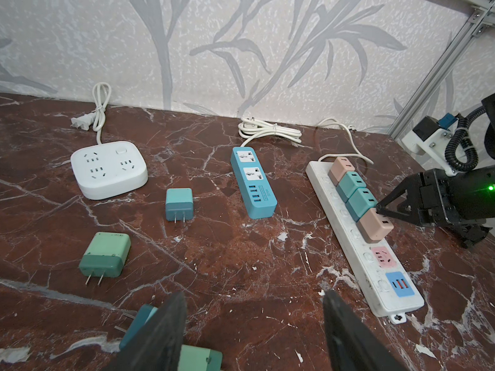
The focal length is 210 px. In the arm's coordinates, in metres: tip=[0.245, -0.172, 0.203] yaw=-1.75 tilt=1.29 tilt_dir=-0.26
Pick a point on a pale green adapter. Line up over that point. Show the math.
Pale green adapter: pixel (200, 358)
Going straight down, the gripper lands: below the picture
Gap right in the picture: about -0.011 m
Gap up in the picture: about 0.008 m
Picture right, in the arm's axes = (cos(yaw), sin(yaw)) = (cos(-1.75), sin(-1.75)) = (-0.178, -0.984)
Picture up, in the arm's axes = (-sin(yaw), cos(yaw)) = (0.984, -0.178)
Move = gap right * picture right + gap up * picture up = -0.011 * (-0.178, -0.984) + 0.008 * (0.984, -0.178) = (0.010, 0.009) m
Target = tip + move = (0.245, -0.172) + (0.010, 0.009) = (0.255, -0.163) m
Distance to move = sqrt(0.010^2 + 0.009^2) = 0.013 m
Lined up to begin with (within 0.02 m)? 0.013 < 0.02, so yes
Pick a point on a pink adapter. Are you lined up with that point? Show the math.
Pink adapter: pixel (375, 226)
Going straight down, the gripper lands: below the picture
Gap right in the picture: about 0.243 m
Gap up in the picture: about 0.171 m
Picture right, in the arm's axes = (cos(yaw), sin(yaw)) = (cos(-1.75), sin(-1.75)) = (-0.178, -0.984)
Picture up, in the arm's axes = (-sin(yaw), cos(yaw)) = (0.984, -0.178)
Move = gap right * picture right + gap up * picture up = 0.243 * (-0.178, -0.984) + 0.171 * (0.984, -0.178) = (0.125, -0.270) m
Target = tip + move = (0.245, -0.172) + (0.125, -0.270) = (0.370, -0.442) m
Distance to move = sqrt(0.125^2 + (-0.270)^2) = 0.298 m
Lined up (within 0.02 m)? 0.298 >= 0.02, so no
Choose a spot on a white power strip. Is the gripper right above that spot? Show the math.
White power strip: pixel (388, 305)
Going straight down, the gripper lands: below the picture
Gap right in the picture: about 0.239 m
Gap up in the picture: about 0.069 m
Picture right, in the arm's axes = (cos(yaw), sin(yaw)) = (cos(-1.75), sin(-1.75)) = (-0.178, -0.984)
Picture up, in the arm's axes = (-sin(yaw), cos(yaw)) = (0.984, -0.178)
Move = gap right * picture right + gap up * picture up = 0.239 * (-0.178, -0.984) + 0.069 * (0.984, -0.178) = (0.025, -0.247) m
Target = tip + move = (0.245, -0.172) + (0.025, -0.247) = (0.270, -0.419) m
Distance to move = sqrt(0.025^2 + (-0.247)^2) = 0.248 m
Lined up (within 0.02 m)? 0.248 >= 0.02, so no
